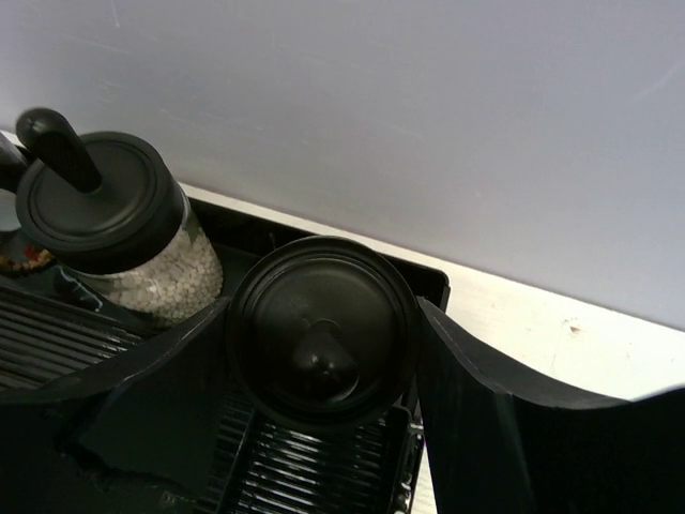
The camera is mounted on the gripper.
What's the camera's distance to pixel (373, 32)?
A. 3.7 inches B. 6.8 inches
B
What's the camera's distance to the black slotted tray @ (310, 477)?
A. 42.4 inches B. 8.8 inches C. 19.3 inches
B
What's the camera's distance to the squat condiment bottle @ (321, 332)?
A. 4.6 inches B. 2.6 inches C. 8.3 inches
A
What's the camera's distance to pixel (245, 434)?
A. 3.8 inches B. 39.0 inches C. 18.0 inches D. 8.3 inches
D
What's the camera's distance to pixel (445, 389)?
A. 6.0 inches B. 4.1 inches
B
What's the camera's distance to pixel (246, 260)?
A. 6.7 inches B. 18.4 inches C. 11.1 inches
C
